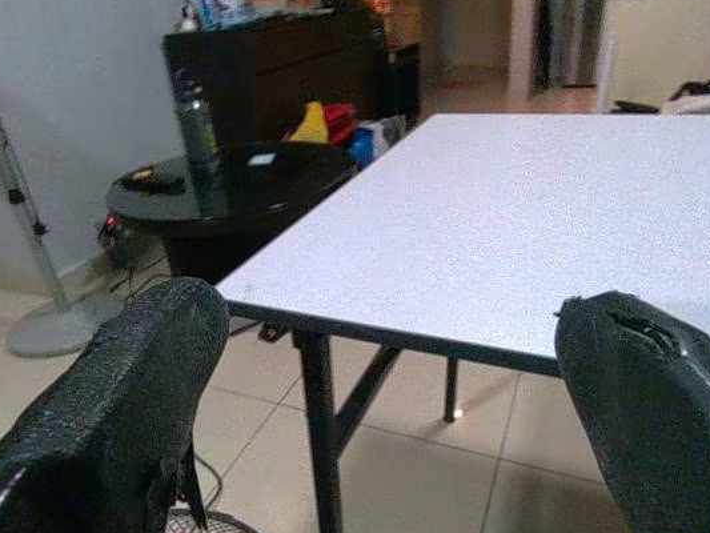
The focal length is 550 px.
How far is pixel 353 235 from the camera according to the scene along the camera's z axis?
23.47 inches

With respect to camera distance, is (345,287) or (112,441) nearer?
(112,441)

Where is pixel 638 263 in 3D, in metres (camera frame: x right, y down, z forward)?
(0.251, -0.003, 0.481)

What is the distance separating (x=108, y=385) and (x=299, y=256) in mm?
499

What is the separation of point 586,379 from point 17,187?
1.593 meters

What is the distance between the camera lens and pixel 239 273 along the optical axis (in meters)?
0.538

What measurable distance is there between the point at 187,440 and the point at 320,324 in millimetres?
372

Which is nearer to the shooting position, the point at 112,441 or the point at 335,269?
the point at 112,441

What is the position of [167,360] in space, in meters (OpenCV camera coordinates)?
(-0.026, 0.013, 0.075)

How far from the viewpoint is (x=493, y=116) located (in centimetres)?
94.0

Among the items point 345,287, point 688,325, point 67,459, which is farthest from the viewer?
point 345,287

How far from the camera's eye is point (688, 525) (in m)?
0.066

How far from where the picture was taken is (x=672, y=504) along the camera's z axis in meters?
0.069

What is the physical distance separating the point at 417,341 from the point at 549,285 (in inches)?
5.11

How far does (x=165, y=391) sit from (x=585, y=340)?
0.067 m

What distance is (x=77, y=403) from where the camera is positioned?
0.202ft

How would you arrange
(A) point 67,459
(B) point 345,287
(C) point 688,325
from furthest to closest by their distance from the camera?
(B) point 345,287 > (C) point 688,325 > (A) point 67,459

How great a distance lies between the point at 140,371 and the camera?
6.8 cm

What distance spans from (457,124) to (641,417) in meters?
0.895

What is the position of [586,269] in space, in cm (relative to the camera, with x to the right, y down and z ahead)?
(20.4, 0.3, 47.8)

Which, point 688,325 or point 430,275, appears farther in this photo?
point 430,275

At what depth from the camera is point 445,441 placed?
1.122 m

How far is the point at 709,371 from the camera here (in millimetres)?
68
